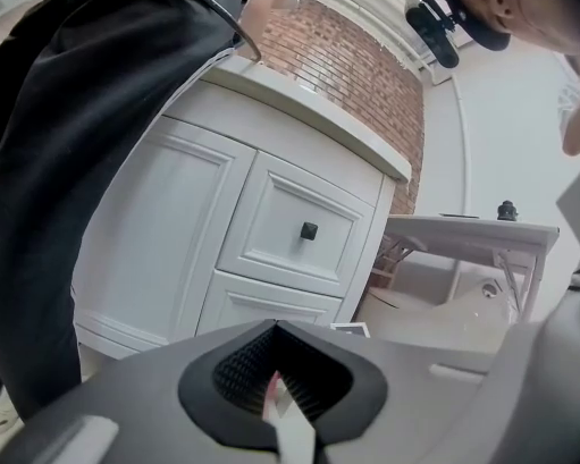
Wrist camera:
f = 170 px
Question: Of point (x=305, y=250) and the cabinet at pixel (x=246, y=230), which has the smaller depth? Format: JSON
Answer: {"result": "cabinet at pixel (x=246, y=230)"}

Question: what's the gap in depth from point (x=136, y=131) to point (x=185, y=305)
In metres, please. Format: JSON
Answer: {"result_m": 0.132}

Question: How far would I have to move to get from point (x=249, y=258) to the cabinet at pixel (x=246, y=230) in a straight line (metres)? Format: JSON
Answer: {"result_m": 0.049}

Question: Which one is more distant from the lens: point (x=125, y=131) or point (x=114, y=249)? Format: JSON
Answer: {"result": "point (x=114, y=249)"}

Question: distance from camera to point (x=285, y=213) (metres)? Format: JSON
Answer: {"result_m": 0.317}

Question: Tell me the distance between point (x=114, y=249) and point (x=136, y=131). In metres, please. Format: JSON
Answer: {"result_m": 0.211}

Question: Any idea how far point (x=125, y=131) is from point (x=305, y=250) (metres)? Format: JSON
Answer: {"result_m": 0.331}

